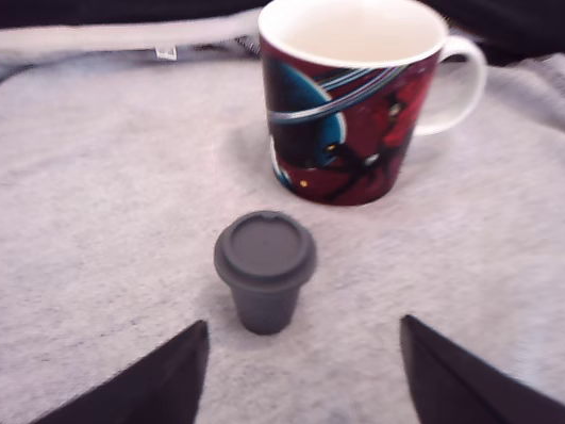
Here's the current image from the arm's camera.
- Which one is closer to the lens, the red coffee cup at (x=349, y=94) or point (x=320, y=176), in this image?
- The red coffee cup at (x=349, y=94)
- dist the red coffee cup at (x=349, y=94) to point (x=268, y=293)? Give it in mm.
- 91 mm
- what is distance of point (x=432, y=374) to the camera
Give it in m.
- 0.106 m
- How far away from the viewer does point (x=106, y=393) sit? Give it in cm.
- 9.1 cm
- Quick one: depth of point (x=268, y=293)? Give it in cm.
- 16.4 cm
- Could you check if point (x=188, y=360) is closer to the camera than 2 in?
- Nope
